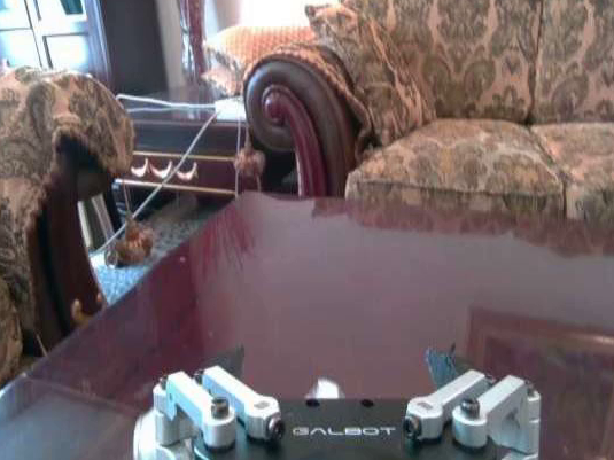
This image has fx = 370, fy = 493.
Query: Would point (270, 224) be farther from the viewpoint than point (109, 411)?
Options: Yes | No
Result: Yes
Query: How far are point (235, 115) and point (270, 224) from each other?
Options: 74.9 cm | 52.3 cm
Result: 74.9 cm
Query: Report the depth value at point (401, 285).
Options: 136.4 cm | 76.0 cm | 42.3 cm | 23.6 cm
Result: 42.3 cm
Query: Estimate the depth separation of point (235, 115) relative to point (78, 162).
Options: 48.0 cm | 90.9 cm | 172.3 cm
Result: 48.0 cm
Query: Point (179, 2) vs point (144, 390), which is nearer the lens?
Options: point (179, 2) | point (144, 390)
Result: point (144, 390)
